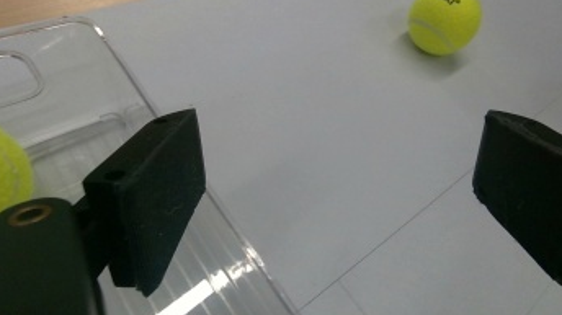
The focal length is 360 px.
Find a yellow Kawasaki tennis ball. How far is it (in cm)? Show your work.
Location: (445, 13)
Endpoints: (409, 18), (481, 18)
Span in pixels = 481 − 409 = 72 px
Actual span ≈ 6.4 cm
Distance = focal length × actual span / span in pixels = 360 × 6.4 / 72 = 32.0 cm
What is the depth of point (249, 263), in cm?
20.7
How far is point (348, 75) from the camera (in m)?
0.318
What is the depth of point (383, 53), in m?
0.346
